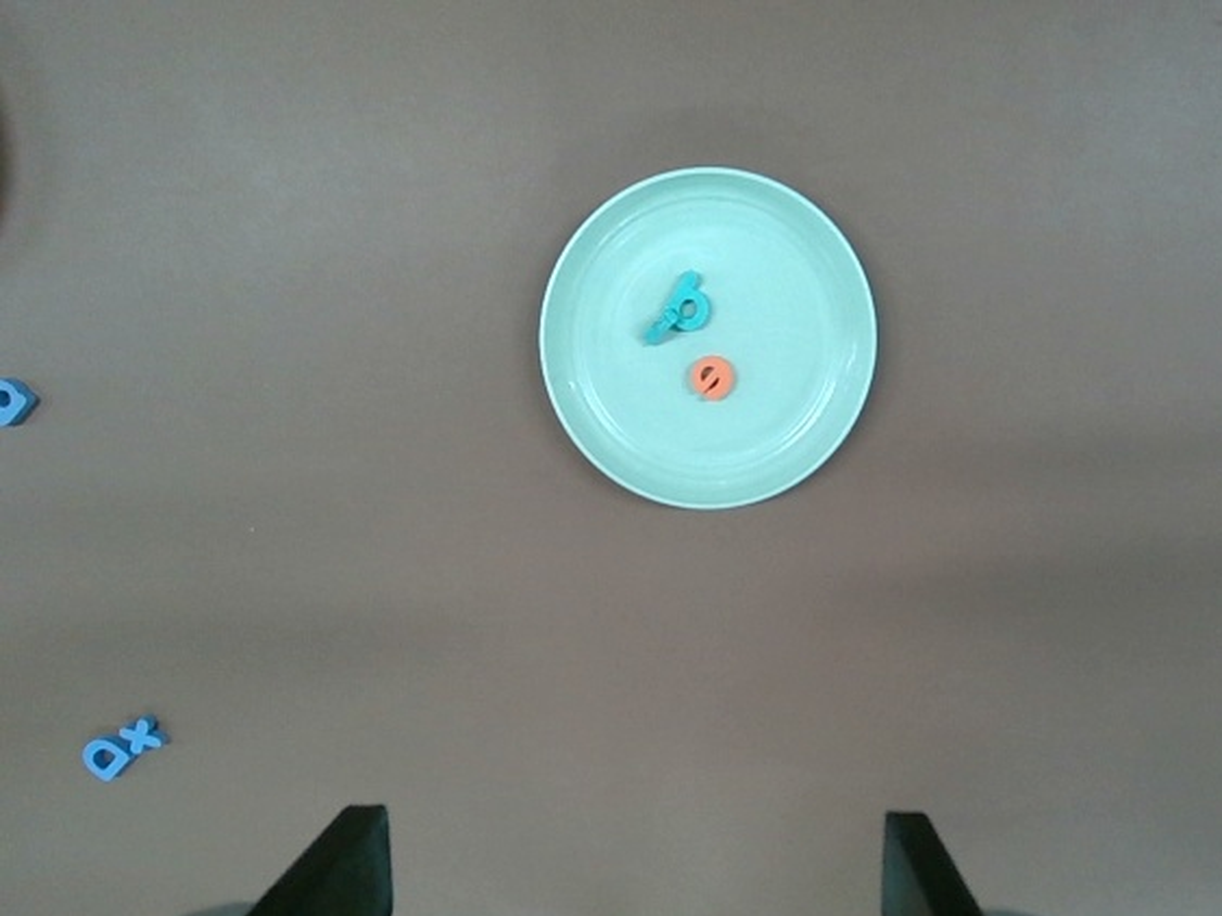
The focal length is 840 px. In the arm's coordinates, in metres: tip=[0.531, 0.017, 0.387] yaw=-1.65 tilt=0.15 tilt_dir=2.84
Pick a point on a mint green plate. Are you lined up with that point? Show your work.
Mint green plate: pixel (793, 324)
Where the gripper would land: (697, 461)
Offset right in the image ≈ 0.059 m
Offset up in the image ≈ 0.085 m
Image right, in the arm's axes = (cos(yaw), sin(yaw)) = (cos(-1.65), sin(-1.65)) = (-0.079, -0.997)
Image up, in the arm's axes = (-sin(yaw), cos(yaw)) = (0.997, -0.079)
Move = offset right × image right + offset up × image up = 0.059 × (-0.079, -0.997) + 0.085 × (0.997, -0.079) = (0.080, -0.066) m
New position = tip + move = (0.531, 0.017) + (0.080, -0.066) = (0.611, -0.049) m
Length of the move = √(0.080² + (-0.066)²) = 0.104 m
Lined up (within 0.02 m)? 0.104 ≥ 0.02, so no
